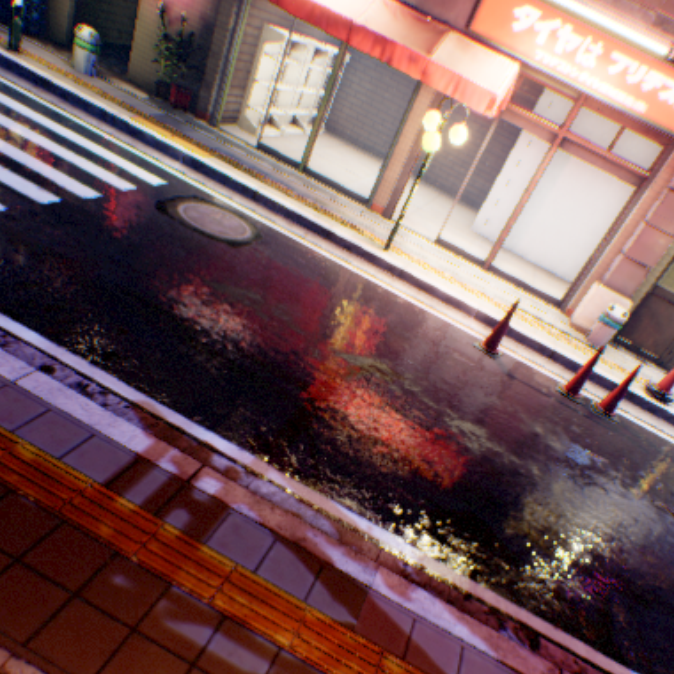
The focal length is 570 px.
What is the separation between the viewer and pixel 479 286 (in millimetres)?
10372

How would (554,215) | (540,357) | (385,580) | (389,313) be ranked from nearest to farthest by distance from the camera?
(385,580) → (389,313) → (540,357) → (554,215)

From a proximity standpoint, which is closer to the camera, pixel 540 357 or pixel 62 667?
pixel 62 667

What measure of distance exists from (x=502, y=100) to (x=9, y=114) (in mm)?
7626

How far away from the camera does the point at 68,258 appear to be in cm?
601

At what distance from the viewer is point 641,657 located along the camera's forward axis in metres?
4.13

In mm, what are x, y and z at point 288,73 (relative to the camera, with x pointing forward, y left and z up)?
(14156, 1108, 5945)

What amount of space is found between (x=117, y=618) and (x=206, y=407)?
222cm

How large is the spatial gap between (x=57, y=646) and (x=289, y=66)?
1380 cm

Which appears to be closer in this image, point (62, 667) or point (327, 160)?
point (62, 667)

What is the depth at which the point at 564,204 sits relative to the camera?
13.1 meters

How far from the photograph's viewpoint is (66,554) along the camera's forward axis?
2.91 meters

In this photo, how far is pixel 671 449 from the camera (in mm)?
8010

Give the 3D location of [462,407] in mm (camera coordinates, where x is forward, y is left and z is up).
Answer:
(6587, -1473, -851)

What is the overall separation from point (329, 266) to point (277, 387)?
370cm

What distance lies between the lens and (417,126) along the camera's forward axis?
10829mm

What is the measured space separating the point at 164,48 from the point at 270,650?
11776 millimetres

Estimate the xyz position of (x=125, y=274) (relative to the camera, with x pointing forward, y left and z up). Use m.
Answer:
(6.18, 2.23, 0.62)

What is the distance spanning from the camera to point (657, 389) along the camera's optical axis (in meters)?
8.90

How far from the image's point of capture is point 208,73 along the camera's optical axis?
11.8m

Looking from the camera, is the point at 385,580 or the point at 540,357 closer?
the point at 385,580

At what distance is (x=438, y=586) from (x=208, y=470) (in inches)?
74.1

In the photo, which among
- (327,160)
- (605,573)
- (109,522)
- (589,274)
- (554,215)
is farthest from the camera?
(327,160)
